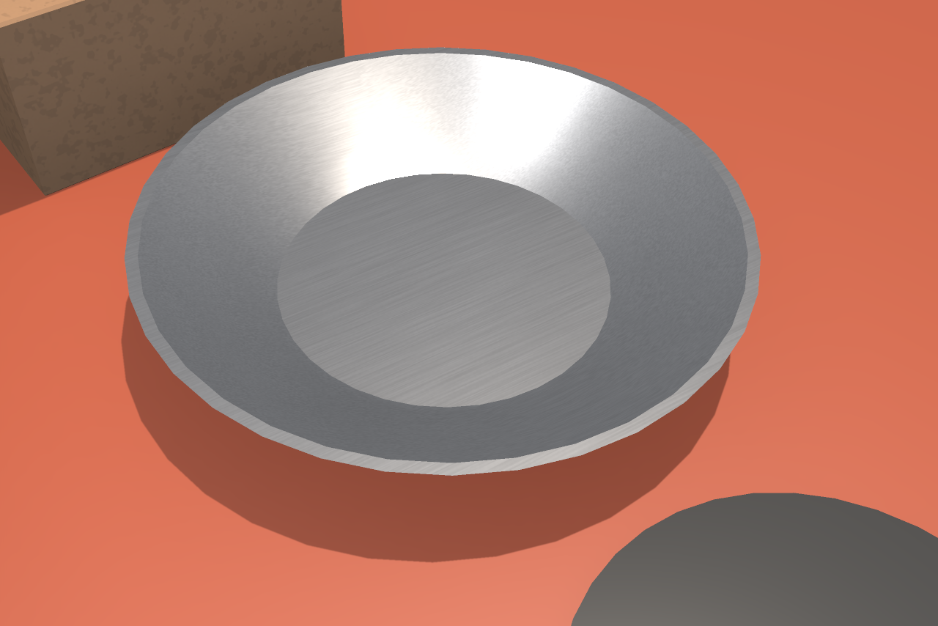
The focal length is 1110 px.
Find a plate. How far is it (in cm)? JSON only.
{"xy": [442, 261], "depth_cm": 28.7}
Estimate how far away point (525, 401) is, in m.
0.253
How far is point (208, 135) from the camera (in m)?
0.292
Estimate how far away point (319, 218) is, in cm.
29.8
